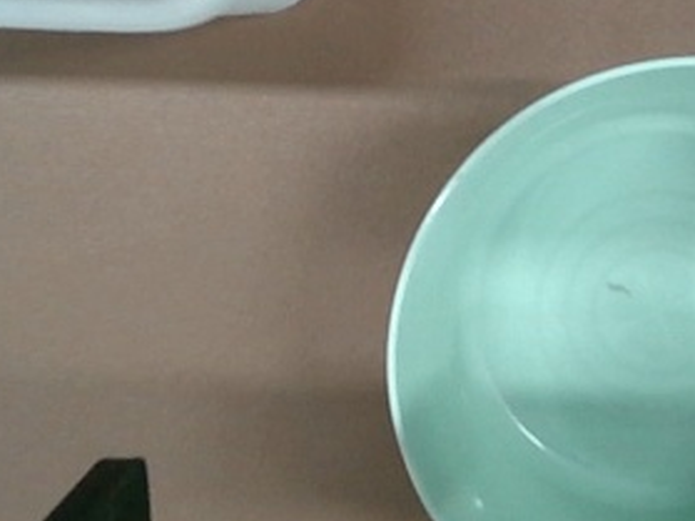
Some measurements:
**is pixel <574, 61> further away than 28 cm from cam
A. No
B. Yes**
A.

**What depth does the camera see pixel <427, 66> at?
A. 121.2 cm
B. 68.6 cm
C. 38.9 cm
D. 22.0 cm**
D.

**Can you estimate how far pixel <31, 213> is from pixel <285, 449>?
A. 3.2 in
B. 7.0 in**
A.

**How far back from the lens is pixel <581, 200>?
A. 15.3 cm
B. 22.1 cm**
B.

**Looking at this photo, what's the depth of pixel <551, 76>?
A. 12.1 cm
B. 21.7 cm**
B.

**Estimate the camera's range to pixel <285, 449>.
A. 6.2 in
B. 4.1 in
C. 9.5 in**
C.

